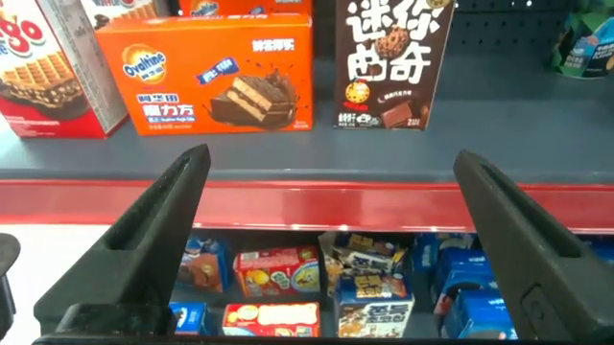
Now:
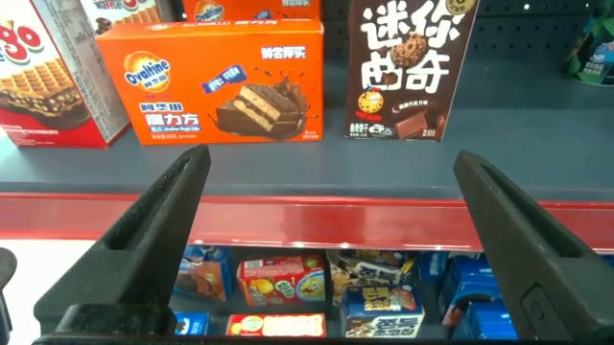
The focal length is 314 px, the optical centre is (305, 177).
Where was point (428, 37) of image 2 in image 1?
[409, 30]
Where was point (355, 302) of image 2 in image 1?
[347, 289]
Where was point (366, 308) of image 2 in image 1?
[358, 295]
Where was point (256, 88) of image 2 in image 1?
[248, 79]
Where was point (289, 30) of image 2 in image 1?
[278, 23]
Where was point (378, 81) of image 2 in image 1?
[364, 73]
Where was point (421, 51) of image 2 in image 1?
[404, 43]
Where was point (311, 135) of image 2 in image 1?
[301, 125]
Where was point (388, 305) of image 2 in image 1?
[379, 292]
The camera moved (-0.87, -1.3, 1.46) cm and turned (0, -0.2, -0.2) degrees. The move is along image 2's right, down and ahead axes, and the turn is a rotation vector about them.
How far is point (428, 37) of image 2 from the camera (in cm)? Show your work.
Match in image 1: (409, 30)
Lens distortion: small
Without the rotation = (409, 30) rotated by (0, 0.2, 0.2) degrees = (411, 30)
Parallax in x = 411 − 428 = -17 px
Pixels from centre = 411 − 305 = 106 px
Depth = (focal length × move right − pixels from centre × move ahead) / parallax = (314 × (-0.87) − 106 × 1.46) / (-17) = (-273.18 − 154.76) / (-17) = -427.94 / (-17) = 25.2 cm
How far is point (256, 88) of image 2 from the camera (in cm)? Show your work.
Match in image 1: (248, 79)
Lens distortion: small
Without the rotation = (248, 79) rotated by (0, 0.2, 0.2) degrees = (249, 79)
Parallax in y = 79 − 88 = -9 px, too small to triangulate
Depth ≈ 30.1 cm
